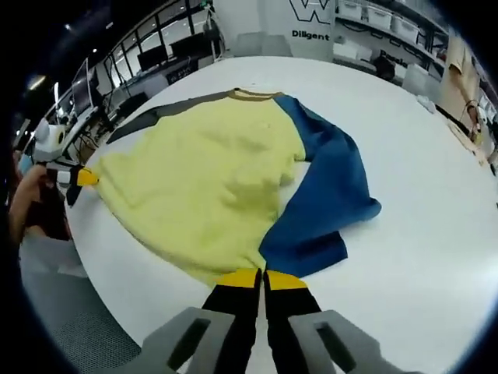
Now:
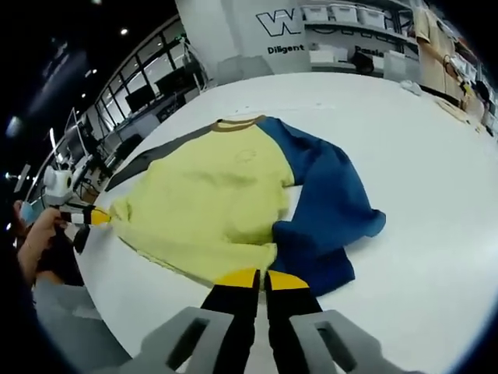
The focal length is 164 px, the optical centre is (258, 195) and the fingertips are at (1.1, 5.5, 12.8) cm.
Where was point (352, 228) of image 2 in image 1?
[350, 211]
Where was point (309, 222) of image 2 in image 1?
[312, 197]
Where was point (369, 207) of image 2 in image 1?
[368, 195]
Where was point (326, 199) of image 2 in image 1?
[332, 178]
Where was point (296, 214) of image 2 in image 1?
[301, 187]
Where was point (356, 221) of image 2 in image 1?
[354, 205]
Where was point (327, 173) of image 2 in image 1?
[336, 155]
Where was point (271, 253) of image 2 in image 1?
[269, 221]
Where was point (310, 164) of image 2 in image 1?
[321, 145]
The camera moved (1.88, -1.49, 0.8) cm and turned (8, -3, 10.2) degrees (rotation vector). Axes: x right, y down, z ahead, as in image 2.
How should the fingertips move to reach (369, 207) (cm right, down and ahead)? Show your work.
In image 1: (368, 195)
Lens distortion: too large to triangulate
Depth ≈ 14.6 cm
Right of the camera ≈ 11.9 cm
Down from the camera ≈ 1.3 cm
Offset = (right, down, depth) - fingertips = (11.9, 1.3, 14.6) - (1.1, 5.5, 12.8) = (10.8, -4.2, 1.8) cm
Would closing now pinch that exact spot? no
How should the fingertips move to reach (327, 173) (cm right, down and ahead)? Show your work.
In image 1: (336, 155)
Lens distortion: too large to triangulate
Depth ≈ 17.7 cm
Right of the camera ≈ 8.0 cm
Down from the camera ≈ -2.5 cm
Offset = (right, down, depth) - fingertips = (8.0, -2.5, 17.7) - (1.1, 5.5, 12.8) = (6.9, -8.0, 4.9) cm
Would closing now pinch that exact spot? no
